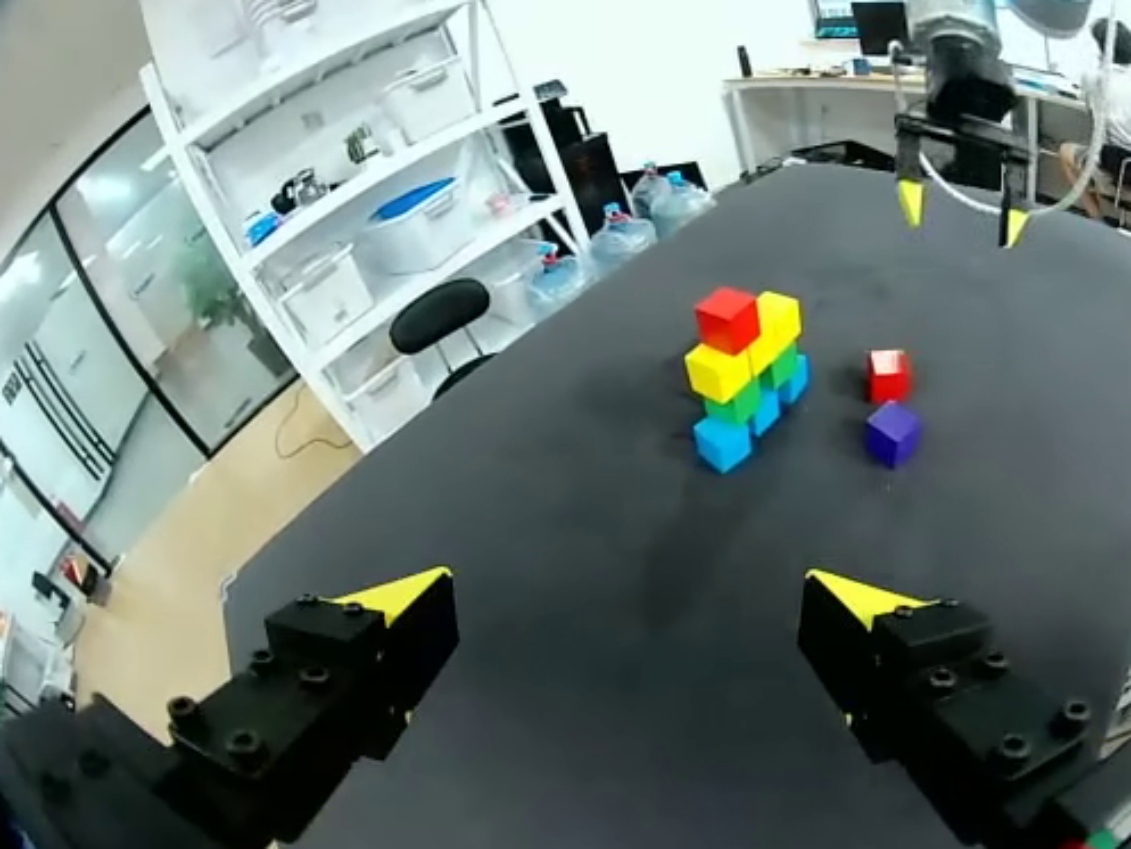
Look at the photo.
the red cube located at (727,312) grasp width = 4.0 cm
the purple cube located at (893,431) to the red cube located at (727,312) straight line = 14.2 cm
